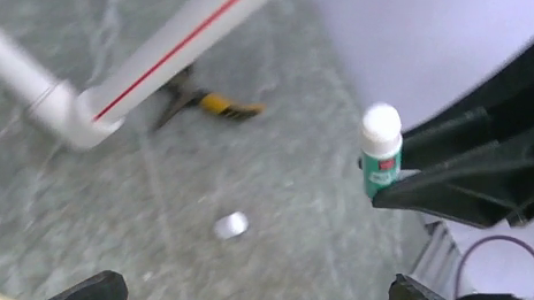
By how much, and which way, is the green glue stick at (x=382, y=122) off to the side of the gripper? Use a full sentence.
Taken left-right from the claw, the green glue stick at (x=382, y=122) is located 5.3 cm right.

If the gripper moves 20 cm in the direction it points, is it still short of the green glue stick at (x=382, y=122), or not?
no

